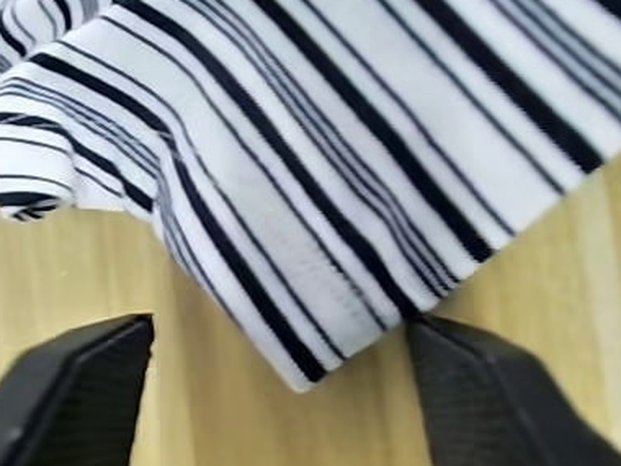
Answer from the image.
In camera coordinates, the spot at <549, 206> has a depth of 0.09 metres.
When the spot at <75, 156> and the spot at <554, 213> are compared by camera distance, the farther is the spot at <75, 156>.
From the viewpoint of this photo, the spot at <298, 103> is 0.09 metres away.
The spot at <368, 231> lies at roughly 0.09 metres from the camera.
Along the camera's viewing axis, the spot at <309, 195> is 0.09 metres out.
